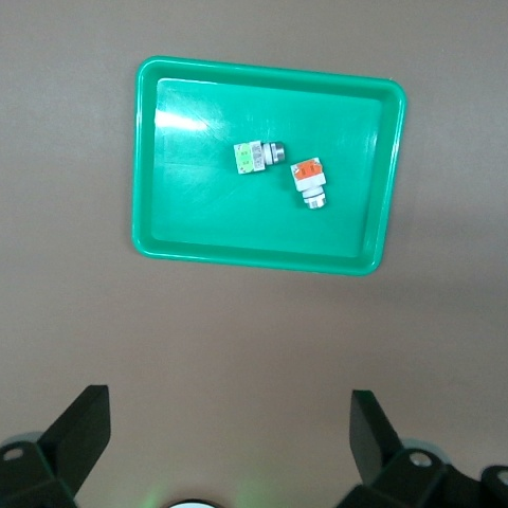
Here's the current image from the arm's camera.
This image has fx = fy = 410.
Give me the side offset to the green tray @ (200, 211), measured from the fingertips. Left: 2.6 inches
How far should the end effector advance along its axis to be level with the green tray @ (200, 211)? ~16.0 inches
